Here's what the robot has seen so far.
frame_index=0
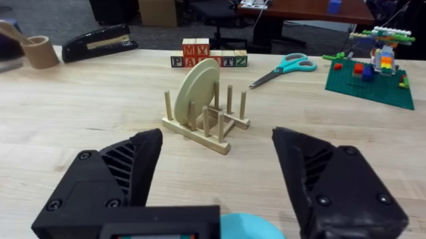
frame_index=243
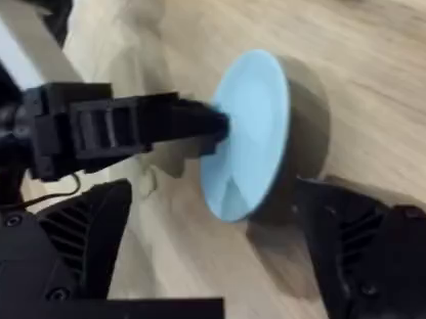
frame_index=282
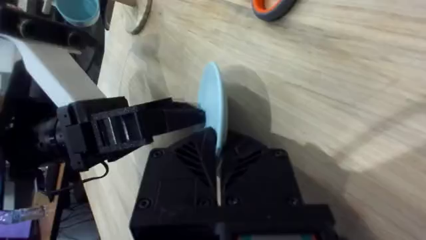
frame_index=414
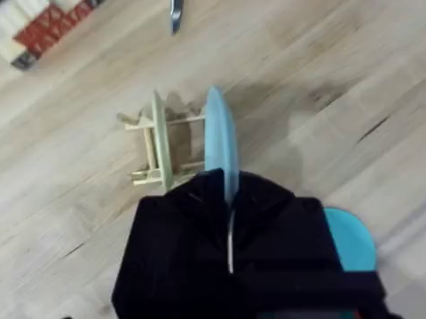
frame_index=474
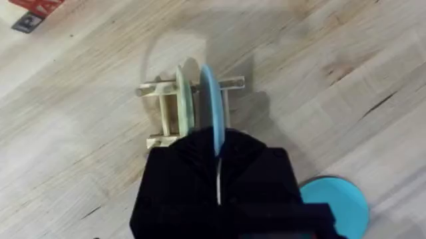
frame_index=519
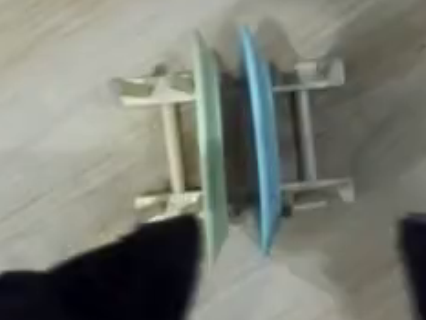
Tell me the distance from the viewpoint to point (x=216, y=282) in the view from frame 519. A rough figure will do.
about 401 mm
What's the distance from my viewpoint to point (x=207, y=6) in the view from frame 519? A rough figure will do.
about 394 mm
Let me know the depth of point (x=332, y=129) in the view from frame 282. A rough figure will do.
about 170 mm
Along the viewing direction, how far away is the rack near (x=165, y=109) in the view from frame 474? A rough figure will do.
about 303 mm
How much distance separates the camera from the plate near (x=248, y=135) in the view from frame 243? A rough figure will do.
about 245 mm
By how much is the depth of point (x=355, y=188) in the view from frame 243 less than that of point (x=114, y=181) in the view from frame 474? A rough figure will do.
111 mm
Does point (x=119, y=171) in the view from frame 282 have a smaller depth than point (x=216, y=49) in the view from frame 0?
yes
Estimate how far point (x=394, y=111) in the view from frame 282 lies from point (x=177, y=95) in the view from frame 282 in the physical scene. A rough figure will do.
about 233 mm
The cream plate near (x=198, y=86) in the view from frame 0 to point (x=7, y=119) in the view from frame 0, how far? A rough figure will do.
about 357 mm
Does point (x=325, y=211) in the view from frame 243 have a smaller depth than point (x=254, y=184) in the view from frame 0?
yes
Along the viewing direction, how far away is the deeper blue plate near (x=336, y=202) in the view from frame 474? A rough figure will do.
about 331 mm
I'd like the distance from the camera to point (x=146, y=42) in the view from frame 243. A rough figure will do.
about 394 mm
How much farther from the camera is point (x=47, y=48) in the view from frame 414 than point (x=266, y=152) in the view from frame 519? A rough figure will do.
137 mm
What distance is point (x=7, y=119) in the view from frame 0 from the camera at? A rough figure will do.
about 431 mm
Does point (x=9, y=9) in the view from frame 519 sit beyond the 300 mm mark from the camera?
yes
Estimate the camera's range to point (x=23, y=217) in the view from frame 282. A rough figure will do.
about 1208 mm
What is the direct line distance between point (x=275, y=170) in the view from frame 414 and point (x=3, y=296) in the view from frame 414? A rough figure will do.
about 375 mm
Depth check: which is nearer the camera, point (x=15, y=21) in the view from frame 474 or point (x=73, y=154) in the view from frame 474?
point (x=15, y=21) in the view from frame 474
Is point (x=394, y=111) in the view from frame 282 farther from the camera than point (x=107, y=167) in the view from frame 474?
no
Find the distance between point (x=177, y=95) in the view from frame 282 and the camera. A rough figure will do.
about 316 mm
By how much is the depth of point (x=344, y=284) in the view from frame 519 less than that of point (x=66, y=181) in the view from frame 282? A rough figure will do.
767 mm
